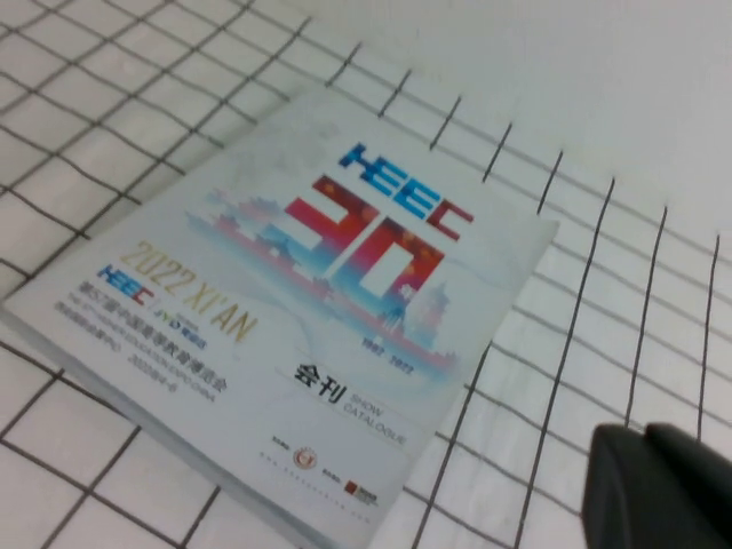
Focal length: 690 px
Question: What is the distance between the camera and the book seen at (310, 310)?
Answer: 39.9 centimetres

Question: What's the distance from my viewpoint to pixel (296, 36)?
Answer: 58.9 centimetres

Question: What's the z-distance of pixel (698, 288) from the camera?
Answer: 54.0 centimetres

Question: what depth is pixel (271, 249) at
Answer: 41.8 centimetres

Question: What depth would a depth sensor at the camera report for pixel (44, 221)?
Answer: 40.1 centimetres

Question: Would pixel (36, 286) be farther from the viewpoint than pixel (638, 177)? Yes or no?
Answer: no

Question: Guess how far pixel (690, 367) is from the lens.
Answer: 48.4 centimetres

